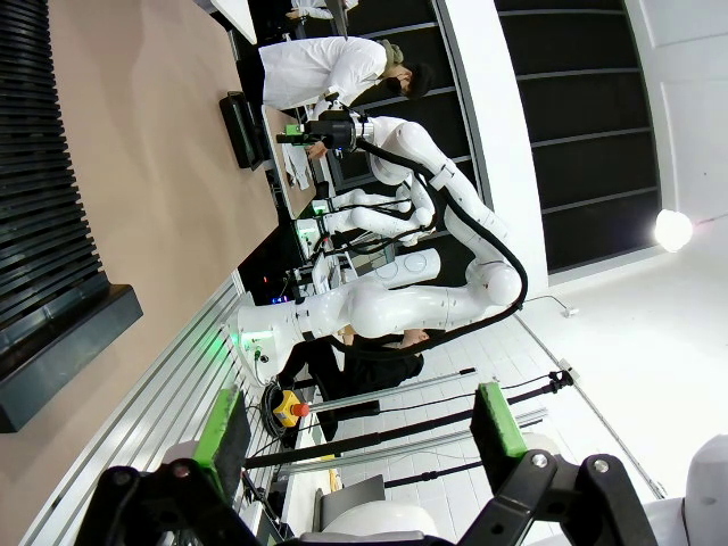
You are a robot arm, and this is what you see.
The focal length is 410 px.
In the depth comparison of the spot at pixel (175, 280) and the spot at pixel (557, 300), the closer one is the spot at pixel (175, 280).
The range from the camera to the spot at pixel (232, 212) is 0.8 m.
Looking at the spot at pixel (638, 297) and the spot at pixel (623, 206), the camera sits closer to the spot at pixel (638, 297).
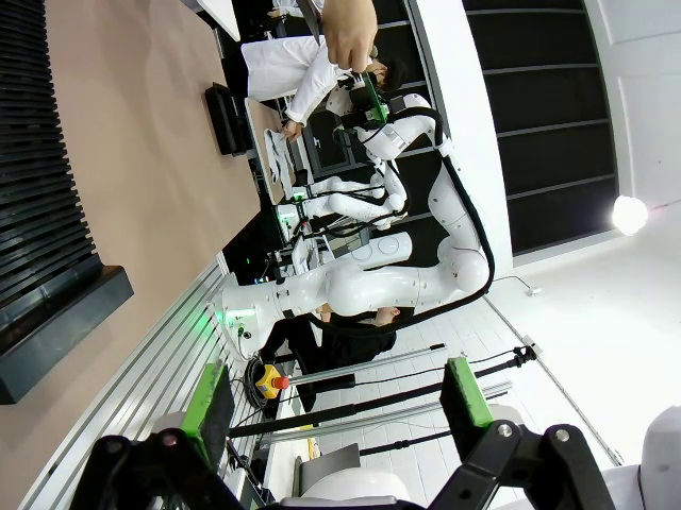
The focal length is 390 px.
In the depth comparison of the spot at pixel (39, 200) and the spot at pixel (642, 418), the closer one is the spot at pixel (39, 200).
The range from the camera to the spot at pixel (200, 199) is 0.7 m.
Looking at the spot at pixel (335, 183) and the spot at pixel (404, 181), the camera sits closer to the spot at pixel (335, 183).
